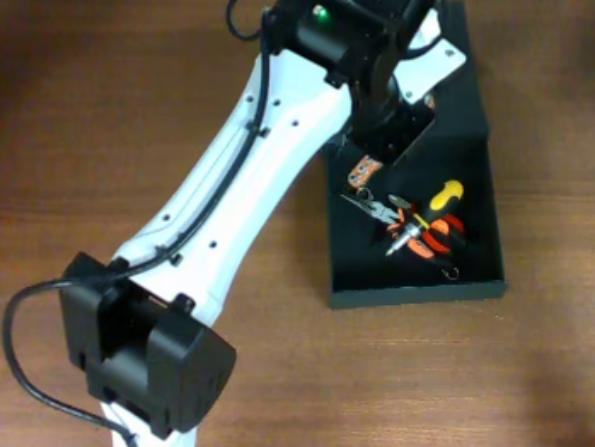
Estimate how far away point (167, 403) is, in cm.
47.5
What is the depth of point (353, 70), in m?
0.501
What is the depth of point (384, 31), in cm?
52.2
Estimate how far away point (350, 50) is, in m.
0.504
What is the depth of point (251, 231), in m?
0.493
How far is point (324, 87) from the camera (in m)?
0.495
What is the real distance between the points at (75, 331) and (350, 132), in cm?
29.8
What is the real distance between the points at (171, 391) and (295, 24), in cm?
24.3
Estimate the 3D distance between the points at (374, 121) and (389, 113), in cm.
1.5
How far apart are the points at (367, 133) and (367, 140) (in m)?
0.007
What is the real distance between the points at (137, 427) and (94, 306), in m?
0.131
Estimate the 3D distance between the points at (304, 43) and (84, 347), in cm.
23.7
